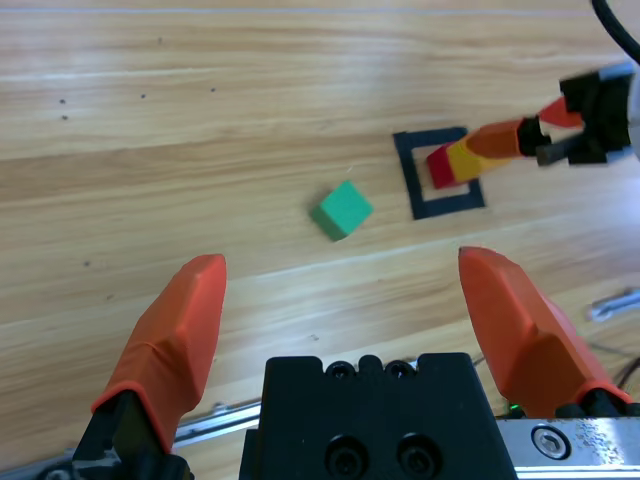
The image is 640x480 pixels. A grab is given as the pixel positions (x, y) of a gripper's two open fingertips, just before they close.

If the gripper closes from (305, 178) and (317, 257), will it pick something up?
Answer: No

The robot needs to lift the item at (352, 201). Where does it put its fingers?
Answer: [[320, 193], [354, 236]]

